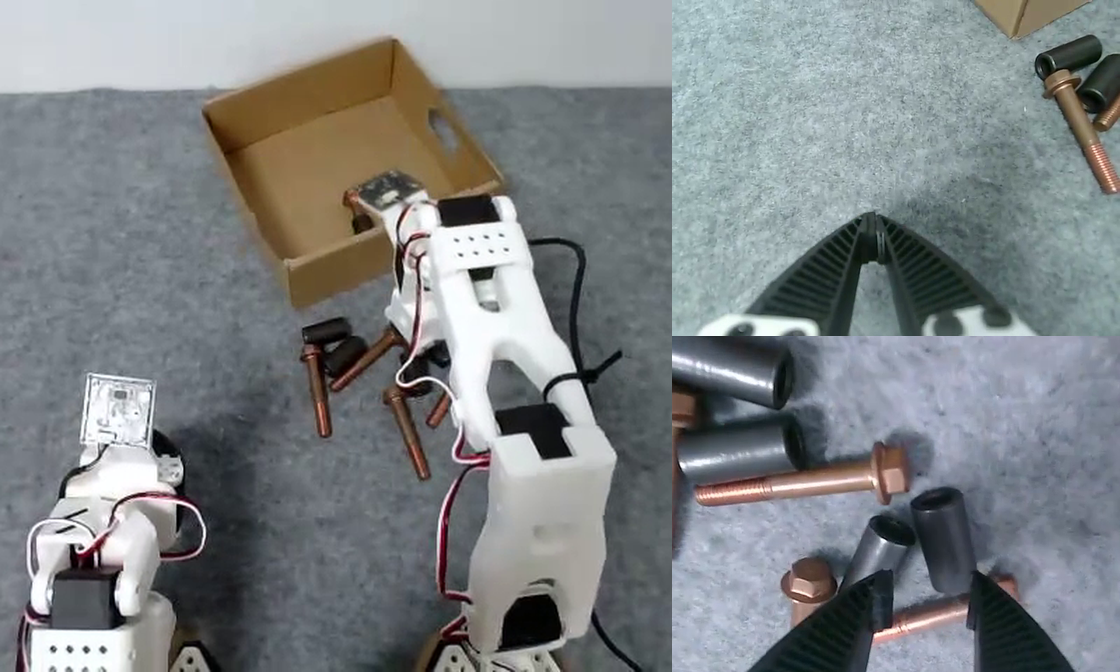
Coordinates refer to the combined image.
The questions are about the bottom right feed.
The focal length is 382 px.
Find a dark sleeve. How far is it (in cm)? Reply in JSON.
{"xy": [944, 539], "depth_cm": 13.2}
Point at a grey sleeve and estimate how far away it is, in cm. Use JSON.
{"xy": [876, 553], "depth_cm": 13.5}
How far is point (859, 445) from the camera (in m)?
0.135
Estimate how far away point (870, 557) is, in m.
0.136
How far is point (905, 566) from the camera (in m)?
0.154
